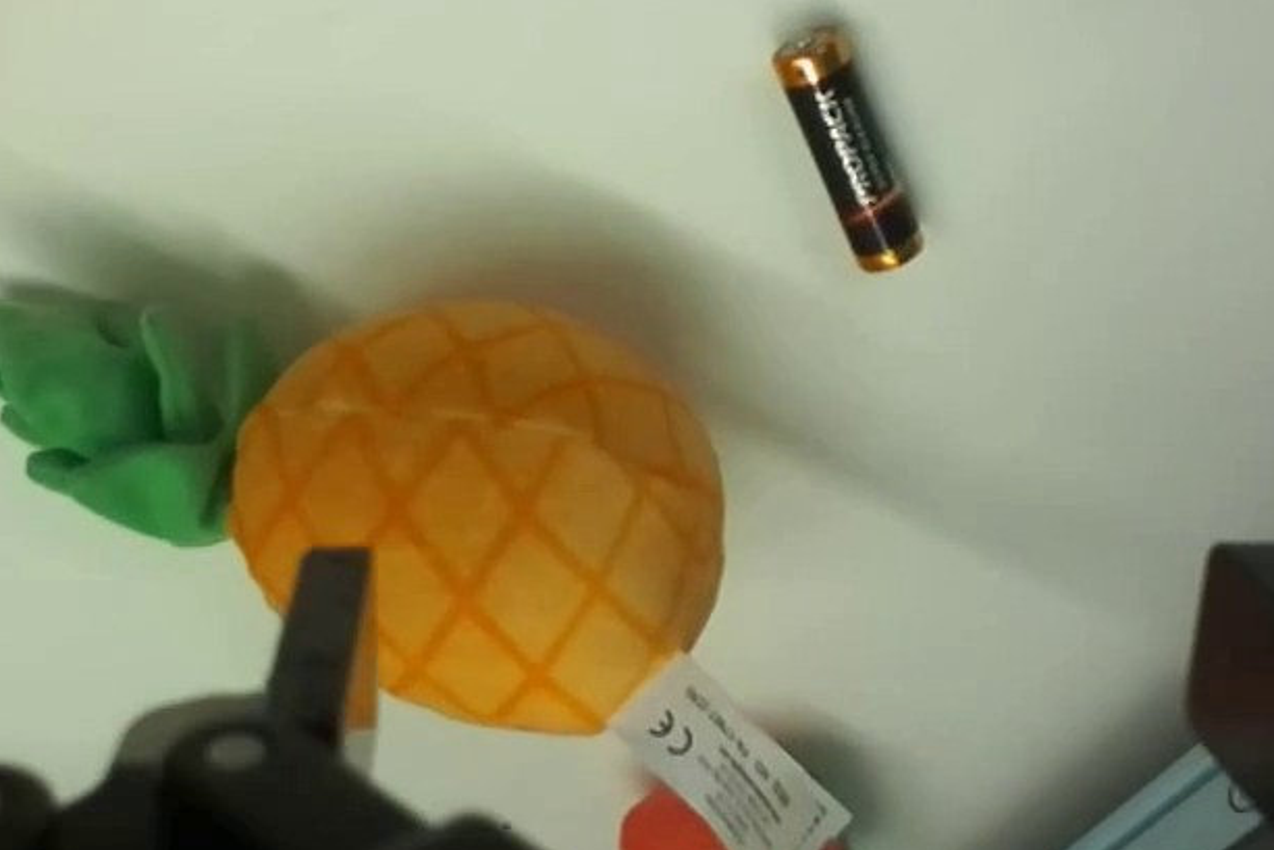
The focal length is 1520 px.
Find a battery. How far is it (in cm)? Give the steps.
Position in the image: (851, 146)
Endpoints: (801, 28), (902, 265)
Apparent size = √((902 − 801)² + (265 − 28)²) = 258 px
True size ≈ 5.1 cm
Depth = focal length × true size ÷ apparent size = 1520 × 5.1 ÷ 258 = 30.0 cm
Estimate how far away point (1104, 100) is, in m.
0.292
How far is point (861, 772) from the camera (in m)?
0.390
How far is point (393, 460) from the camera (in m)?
0.270
